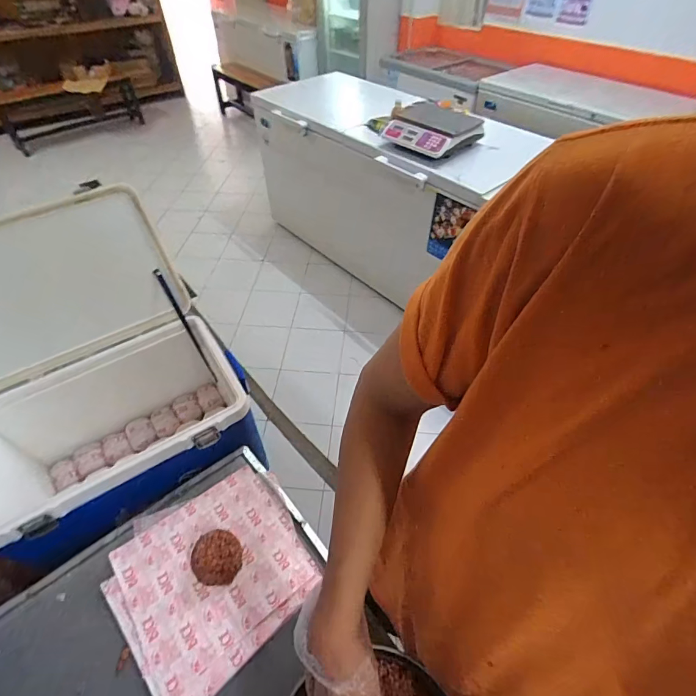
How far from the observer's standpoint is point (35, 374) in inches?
34.02

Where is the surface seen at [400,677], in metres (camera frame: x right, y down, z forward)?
(0.069, 0.436, 0.525)

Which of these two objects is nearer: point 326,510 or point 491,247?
point 491,247

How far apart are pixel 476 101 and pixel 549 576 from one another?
8.605 ft

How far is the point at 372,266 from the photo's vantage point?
2488mm

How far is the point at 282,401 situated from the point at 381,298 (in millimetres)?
890

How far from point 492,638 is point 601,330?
0.281 metres

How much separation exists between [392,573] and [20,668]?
1.867ft

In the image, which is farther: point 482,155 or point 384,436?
point 482,155

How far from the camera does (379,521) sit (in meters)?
0.437

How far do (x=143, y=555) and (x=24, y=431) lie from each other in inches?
22.52

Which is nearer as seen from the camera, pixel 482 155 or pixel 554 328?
pixel 554 328

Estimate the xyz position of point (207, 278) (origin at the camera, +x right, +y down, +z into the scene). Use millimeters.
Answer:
(-854, -424, 2408)

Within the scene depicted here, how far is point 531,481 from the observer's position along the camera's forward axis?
25.7 centimetres

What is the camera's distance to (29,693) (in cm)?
56.5

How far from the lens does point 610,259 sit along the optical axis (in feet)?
0.628

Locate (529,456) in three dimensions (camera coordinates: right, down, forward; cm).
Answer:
(11.7, 7.0, 25.4)

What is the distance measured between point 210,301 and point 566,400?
2238mm

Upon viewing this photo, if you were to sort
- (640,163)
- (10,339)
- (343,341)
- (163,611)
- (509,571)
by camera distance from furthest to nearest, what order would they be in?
(343,341) → (10,339) → (163,611) → (509,571) → (640,163)

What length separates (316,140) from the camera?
1.893m

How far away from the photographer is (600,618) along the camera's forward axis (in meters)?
0.253

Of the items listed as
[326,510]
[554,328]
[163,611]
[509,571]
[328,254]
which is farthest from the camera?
[328,254]

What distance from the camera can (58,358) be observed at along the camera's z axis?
2.899 feet
